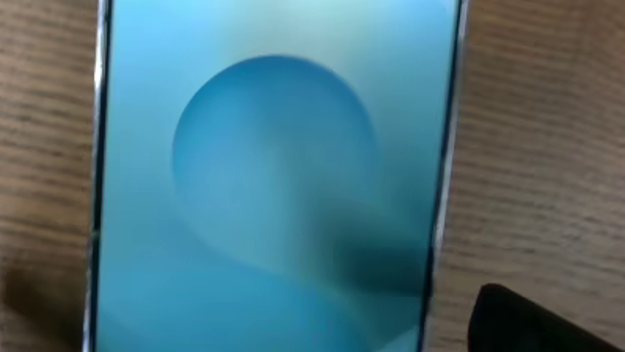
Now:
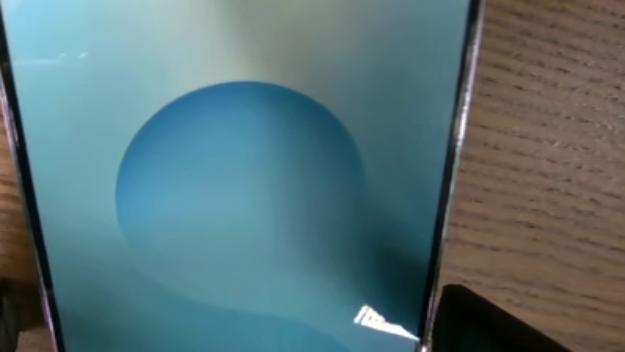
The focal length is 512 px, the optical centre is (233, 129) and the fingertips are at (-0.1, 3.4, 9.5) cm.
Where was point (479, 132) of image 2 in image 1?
[467, 170]
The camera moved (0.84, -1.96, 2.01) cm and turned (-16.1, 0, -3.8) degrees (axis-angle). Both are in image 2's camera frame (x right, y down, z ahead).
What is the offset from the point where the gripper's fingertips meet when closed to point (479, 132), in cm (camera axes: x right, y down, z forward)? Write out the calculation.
Match in image 1: (467, 170)
Lens distortion: small
With the camera's turn undone = (467, 170) rotated by (16.1, 0, 3.8) degrees = (472, 41)
Disparity in y = 41 - 132 = -91 px
Pixels from centre = 41 - 129 = -88 px
Depth = (focal length * move down - pixels from centre * move ahead) / disparity = (512 * (-1.96) - (-88) * 2.01) / (-91) = (-1003.52 - (-176.88)) / (-91) = -826.64 / (-91) = 9.1 cm
Right of the camera = (x - centre x) * depth / focal length = (479 - 233) * 9.1 / 512 = 4.4 cm
Down from the camera = (y - centre y) * depth / focal length = (132 - 129) * 9.1 / 512 = 0.1 cm
Offset = (right, down, depth) - fingertips = (4.4, 0.1, 9.1) - (-0.1, 3.4, 9.5) = (4.5, -3.3, -0.4) cm
Would closing now pinch that exact spot? no
